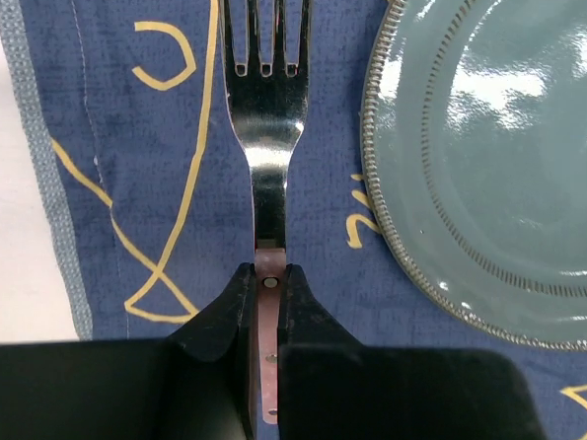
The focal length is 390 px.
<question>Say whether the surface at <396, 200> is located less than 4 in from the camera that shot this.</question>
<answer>No</answer>
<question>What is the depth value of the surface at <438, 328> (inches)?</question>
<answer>8.0 in</answer>
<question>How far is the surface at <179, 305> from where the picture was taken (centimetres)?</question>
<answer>19.6 cm</answer>
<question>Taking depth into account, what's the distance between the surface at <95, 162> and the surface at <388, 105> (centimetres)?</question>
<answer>13.5 cm</answer>
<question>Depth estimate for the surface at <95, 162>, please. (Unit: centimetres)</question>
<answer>18.0 cm</answer>
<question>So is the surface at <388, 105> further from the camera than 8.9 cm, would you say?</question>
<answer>Yes</answer>
